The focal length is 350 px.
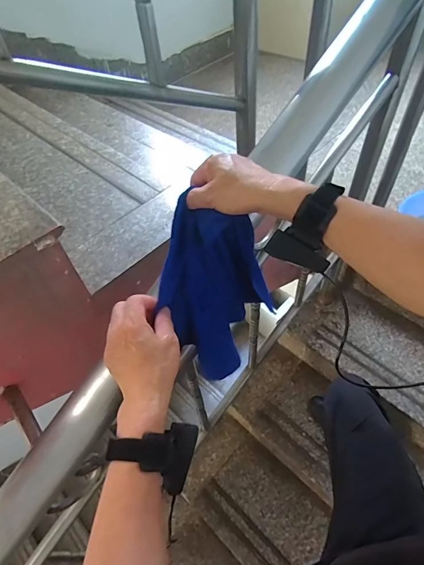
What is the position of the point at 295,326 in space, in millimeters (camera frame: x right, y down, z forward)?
(285, 149, 1201)

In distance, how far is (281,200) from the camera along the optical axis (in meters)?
0.378

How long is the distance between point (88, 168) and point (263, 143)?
1.686 feet

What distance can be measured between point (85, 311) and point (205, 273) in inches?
11.00

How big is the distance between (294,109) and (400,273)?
289 millimetres

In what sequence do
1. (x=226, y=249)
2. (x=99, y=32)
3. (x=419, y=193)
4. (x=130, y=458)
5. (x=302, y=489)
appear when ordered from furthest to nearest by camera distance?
(x=99, y=32) > (x=419, y=193) > (x=302, y=489) > (x=226, y=249) > (x=130, y=458)

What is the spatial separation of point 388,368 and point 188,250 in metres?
0.887

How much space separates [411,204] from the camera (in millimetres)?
1294

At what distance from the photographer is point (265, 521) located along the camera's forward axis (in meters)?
1.094

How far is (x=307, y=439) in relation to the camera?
110.3cm

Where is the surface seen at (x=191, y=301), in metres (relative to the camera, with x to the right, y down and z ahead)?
(-0.029, 0.026, 0.490)

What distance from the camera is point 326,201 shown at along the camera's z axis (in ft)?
1.185

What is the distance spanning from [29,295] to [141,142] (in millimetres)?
796

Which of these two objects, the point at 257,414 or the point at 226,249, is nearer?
the point at 226,249

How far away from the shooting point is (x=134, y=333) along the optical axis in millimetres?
405

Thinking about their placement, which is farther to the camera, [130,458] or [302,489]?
[302,489]

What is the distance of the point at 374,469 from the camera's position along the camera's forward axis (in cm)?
56.9

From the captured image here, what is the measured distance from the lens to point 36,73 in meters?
0.436

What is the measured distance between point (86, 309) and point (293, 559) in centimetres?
97.4

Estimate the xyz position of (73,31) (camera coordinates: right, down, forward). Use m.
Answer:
(-0.680, -1.229, 1.731)

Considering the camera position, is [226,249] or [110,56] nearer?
[226,249]

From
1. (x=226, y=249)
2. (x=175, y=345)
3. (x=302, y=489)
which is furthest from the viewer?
(x=302, y=489)

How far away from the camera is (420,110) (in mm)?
876
